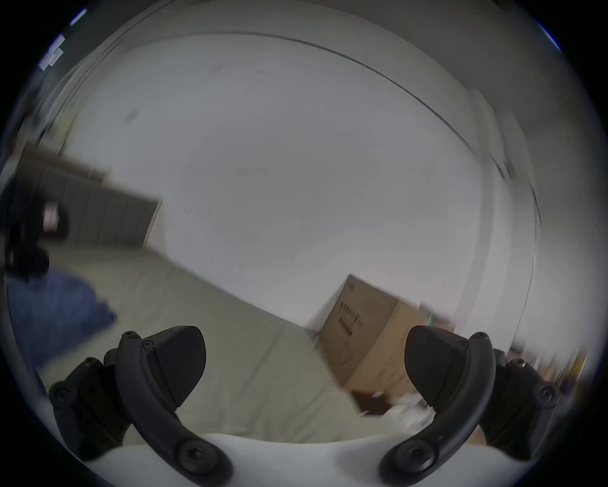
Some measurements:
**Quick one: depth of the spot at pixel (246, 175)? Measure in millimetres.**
1157 mm.

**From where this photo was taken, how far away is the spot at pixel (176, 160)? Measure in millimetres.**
1067 mm.

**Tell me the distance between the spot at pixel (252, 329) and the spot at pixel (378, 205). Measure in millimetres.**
1212 mm.

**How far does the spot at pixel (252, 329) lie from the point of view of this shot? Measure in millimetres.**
837 mm.

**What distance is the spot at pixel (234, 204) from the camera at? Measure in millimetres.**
1150 mm.

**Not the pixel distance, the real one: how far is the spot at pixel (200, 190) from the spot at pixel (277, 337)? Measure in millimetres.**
1090 mm.

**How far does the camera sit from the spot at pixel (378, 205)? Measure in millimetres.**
1295 mm.

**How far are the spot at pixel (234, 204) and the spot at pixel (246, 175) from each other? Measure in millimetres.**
220 mm.

